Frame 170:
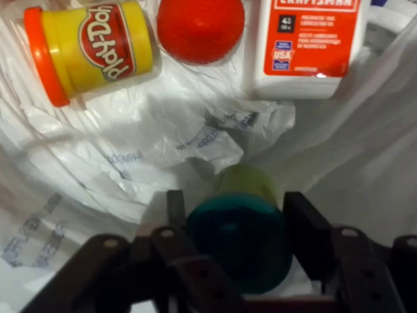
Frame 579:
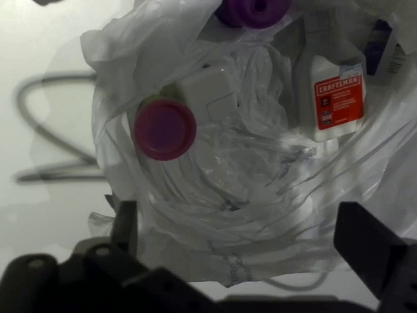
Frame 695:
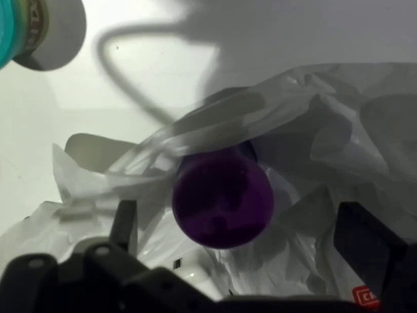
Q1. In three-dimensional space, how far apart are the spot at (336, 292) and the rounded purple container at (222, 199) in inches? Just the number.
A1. 4.6

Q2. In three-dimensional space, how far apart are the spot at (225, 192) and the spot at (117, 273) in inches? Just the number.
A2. 2.8

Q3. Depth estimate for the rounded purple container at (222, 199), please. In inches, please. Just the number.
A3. 6.4

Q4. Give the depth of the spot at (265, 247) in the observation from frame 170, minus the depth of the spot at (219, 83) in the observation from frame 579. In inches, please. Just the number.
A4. -6.6

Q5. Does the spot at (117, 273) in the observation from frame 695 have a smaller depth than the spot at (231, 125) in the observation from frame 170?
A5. Yes.

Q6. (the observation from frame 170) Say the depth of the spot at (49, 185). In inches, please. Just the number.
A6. 8.3

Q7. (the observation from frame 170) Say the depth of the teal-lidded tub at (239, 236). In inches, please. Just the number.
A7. 5.9

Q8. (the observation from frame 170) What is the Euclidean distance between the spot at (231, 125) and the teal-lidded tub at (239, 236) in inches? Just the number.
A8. 3.5

